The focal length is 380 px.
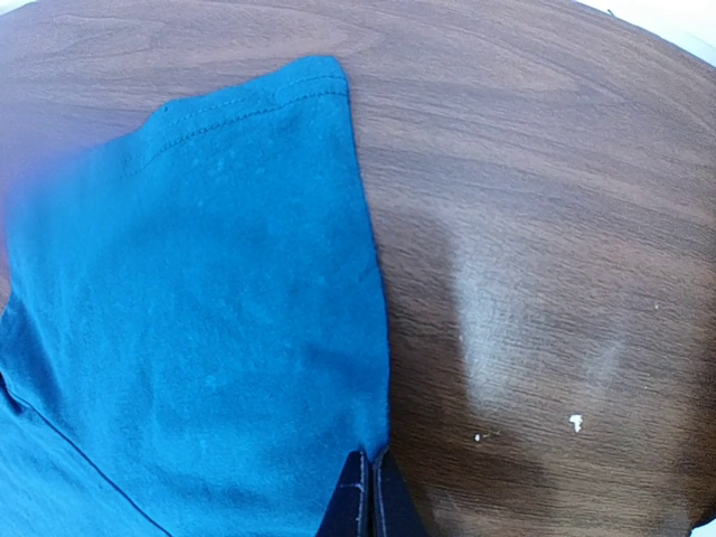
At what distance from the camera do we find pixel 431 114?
117mm

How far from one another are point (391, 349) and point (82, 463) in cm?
14.1

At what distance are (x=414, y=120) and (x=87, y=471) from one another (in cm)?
18.9

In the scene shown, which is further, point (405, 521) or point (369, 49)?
point (369, 49)

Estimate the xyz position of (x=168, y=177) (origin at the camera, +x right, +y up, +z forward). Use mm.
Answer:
(-70, 32, 121)

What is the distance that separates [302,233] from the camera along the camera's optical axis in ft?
0.371

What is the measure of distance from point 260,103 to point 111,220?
0.073m

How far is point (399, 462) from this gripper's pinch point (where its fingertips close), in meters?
0.016

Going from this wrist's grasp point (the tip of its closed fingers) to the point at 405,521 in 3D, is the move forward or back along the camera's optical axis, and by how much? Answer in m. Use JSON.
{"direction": "back", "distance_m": 0.032}

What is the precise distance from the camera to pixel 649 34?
11.1cm

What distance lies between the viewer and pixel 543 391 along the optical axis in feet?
0.333

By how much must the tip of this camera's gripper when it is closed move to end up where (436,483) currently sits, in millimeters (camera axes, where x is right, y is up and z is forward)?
(21, -12, 10)

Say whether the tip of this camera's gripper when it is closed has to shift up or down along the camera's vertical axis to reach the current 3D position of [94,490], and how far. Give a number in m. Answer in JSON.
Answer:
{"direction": "down", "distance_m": 0.041}

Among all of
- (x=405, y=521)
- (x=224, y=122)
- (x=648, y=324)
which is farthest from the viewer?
(x=224, y=122)

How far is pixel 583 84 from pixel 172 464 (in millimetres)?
199

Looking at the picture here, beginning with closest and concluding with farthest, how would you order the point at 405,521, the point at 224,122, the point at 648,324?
1. the point at 405,521
2. the point at 648,324
3. the point at 224,122

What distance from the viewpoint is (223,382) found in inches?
4.28

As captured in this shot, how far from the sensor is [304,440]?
0.340 feet

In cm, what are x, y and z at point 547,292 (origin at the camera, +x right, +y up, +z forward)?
(5.5, -0.8, 10.5)

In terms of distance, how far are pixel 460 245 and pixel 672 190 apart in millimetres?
85

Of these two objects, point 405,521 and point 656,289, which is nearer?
point 405,521

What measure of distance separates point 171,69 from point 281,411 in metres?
0.143

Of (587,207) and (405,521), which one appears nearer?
(405,521)

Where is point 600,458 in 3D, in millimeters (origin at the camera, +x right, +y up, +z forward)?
(77, -62, 96)

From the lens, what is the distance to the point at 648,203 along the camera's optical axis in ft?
0.341

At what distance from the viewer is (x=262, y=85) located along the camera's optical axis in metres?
0.122

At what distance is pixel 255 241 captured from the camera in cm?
11.4
